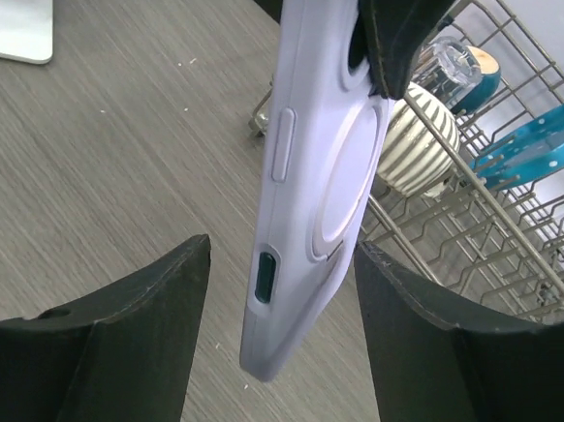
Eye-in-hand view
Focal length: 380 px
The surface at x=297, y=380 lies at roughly 0.285 m from the camera.
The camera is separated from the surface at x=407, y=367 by 0.088 m.
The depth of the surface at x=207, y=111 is 0.358 m.
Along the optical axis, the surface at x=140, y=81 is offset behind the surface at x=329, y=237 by 0.219 m.
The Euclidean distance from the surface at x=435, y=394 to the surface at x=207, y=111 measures 0.329 m.
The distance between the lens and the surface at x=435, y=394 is 0.072 m.
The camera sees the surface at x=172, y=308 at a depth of 0.105 m.
